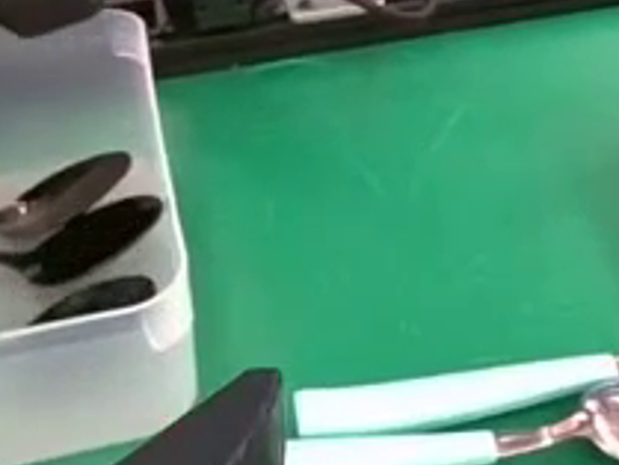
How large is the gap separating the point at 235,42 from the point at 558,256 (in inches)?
8.30

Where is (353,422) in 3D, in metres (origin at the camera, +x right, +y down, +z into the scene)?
(0.015, 0.061, 0.311)

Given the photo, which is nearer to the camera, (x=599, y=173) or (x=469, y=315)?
(x=469, y=315)

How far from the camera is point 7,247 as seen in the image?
0.401 meters

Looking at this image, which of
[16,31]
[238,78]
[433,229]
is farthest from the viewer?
[238,78]

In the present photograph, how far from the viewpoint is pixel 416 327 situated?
35.5 cm

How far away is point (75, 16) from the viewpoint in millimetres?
351

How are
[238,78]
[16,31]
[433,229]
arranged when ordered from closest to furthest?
[16,31]
[433,229]
[238,78]

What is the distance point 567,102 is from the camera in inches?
17.83

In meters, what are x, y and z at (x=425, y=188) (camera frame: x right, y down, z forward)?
(0.051, -0.019, 0.414)

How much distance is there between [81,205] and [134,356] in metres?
0.116

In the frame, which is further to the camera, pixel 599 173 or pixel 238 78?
pixel 238 78

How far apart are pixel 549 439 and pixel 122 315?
138 millimetres

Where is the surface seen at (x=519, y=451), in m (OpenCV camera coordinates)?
(0.068, 0.070, 0.302)

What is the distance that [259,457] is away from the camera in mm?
89

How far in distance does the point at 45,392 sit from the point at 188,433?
22.5 cm

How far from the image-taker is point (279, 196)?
420mm

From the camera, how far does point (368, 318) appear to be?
36.0 cm

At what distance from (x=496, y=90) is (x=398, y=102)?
49mm

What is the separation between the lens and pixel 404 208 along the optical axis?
40.5 cm

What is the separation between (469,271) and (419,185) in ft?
0.189

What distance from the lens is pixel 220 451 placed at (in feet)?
0.270
